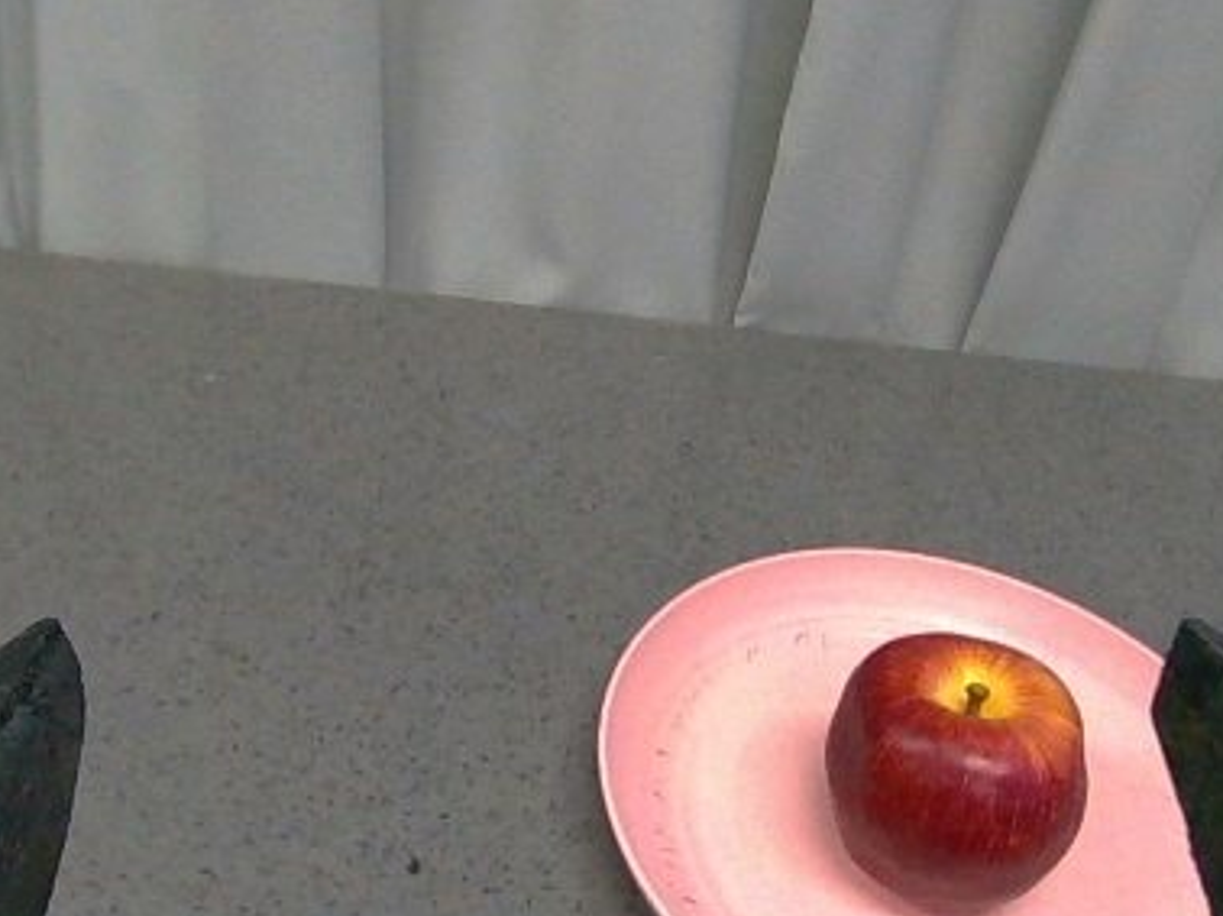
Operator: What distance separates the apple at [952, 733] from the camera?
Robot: 373 mm
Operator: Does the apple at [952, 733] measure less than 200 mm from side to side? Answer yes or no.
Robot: Yes
